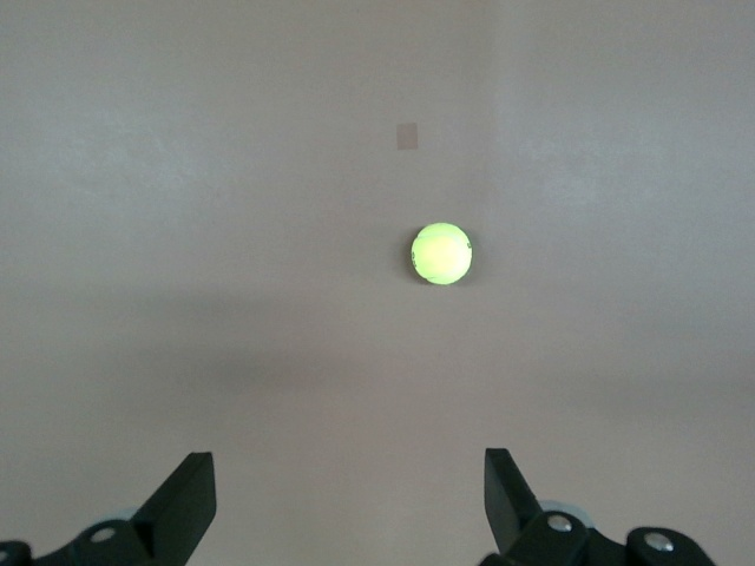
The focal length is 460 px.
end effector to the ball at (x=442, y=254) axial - 34.0 centimeters.
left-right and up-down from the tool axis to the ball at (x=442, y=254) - Right 7.7 centimeters; up 7.0 centimeters.
